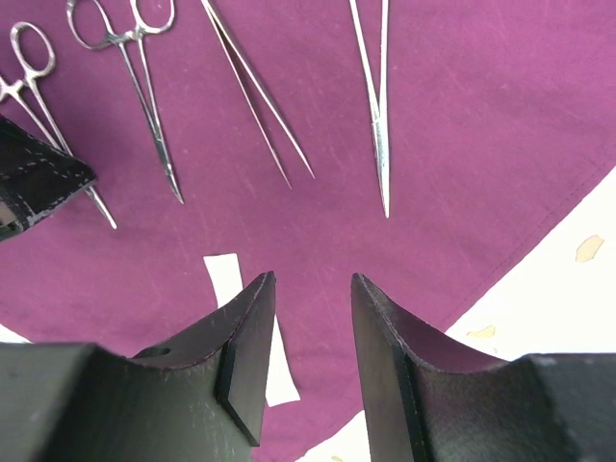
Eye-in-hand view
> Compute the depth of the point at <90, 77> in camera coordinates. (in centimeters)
approx. 22 centimetres
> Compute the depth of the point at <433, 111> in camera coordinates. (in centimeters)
approx. 20 centimetres
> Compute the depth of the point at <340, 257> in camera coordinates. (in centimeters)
approx. 24 centimetres
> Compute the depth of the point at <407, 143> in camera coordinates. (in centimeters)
approx. 21 centimetres
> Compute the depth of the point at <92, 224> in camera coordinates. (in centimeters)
approx. 26 centimetres
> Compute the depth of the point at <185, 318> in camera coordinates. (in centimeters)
approx. 28 centimetres
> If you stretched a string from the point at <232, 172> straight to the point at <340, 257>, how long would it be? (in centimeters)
approx. 9 centimetres
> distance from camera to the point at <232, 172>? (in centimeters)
approx. 23 centimetres
